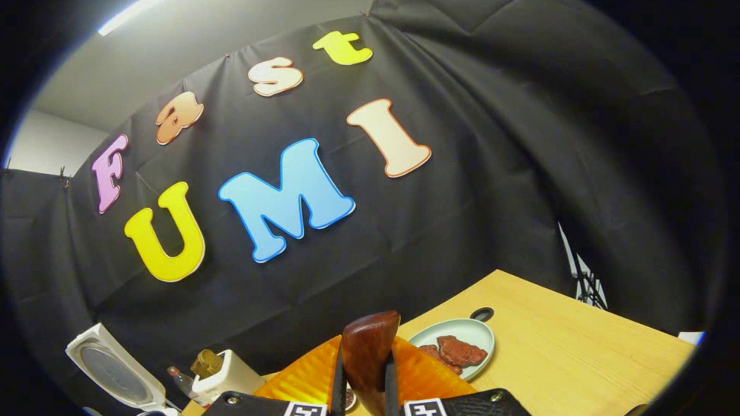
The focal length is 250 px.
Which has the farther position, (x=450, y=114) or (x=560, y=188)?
(x=450, y=114)

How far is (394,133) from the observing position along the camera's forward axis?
724 mm

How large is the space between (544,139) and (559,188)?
15.7 centimetres

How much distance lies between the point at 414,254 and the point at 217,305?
24.47 inches

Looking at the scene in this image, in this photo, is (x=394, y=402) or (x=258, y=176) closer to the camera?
(x=394, y=402)

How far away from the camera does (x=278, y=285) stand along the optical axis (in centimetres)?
63.8

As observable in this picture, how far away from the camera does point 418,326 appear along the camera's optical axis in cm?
51.6

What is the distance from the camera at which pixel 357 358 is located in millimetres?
90

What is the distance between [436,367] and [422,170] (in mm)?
664

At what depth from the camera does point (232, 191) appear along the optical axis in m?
0.669

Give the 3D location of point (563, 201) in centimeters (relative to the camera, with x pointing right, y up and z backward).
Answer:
(53.4, 3.7, -53.2)

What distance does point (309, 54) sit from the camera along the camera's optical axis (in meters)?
0.799

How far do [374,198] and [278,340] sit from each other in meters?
0.562

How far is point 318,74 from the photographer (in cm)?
77.3

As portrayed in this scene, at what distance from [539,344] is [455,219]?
463 millimetres

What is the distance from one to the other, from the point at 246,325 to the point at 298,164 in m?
0.576

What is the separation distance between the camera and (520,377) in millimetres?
224

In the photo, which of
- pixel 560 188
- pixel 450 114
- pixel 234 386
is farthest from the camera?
pixel 450 114

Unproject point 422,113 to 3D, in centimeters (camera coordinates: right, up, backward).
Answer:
(16.9, 34.7, -73.6)

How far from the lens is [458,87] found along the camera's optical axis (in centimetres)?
69.4

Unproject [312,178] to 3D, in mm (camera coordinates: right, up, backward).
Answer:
(-164, 98, -703)

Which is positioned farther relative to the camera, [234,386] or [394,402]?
[234,386]

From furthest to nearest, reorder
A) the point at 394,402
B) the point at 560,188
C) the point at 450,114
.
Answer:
the point at 450,114, the point at 560,188, the point at 394,402
